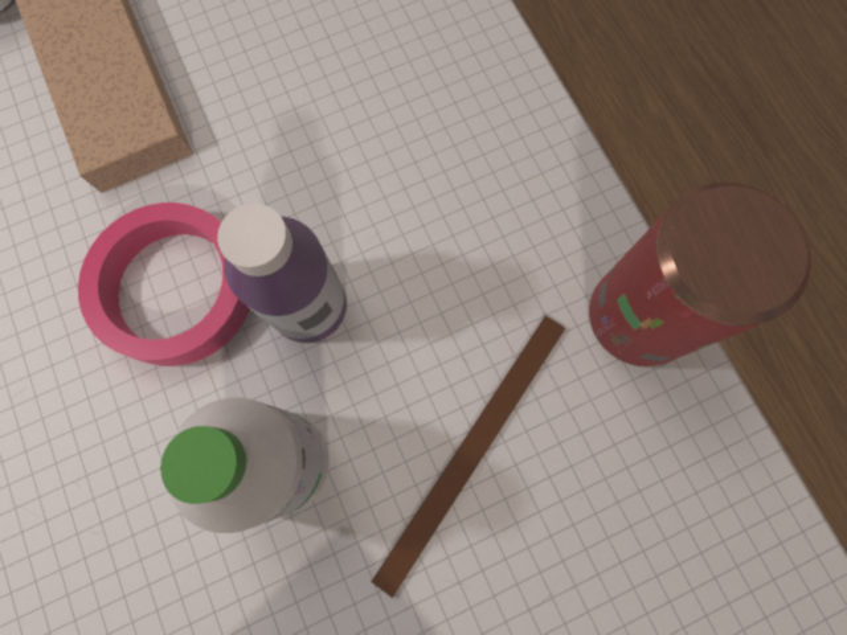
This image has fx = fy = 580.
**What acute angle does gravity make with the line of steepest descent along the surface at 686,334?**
about 0°

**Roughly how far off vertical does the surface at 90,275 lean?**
about 90°

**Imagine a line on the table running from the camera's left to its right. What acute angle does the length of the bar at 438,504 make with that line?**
about 56°

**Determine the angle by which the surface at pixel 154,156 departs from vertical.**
about 0°

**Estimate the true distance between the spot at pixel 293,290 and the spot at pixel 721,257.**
about 0.193 m

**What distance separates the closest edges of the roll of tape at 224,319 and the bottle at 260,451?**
about 0.050 m

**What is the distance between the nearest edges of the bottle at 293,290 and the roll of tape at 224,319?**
about 0.011 m

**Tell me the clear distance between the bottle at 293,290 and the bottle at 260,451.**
about 0.044 m

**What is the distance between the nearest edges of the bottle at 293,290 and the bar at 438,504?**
about 0.104 m

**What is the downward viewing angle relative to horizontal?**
about 76°

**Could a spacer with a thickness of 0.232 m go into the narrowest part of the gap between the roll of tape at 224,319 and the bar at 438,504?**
no

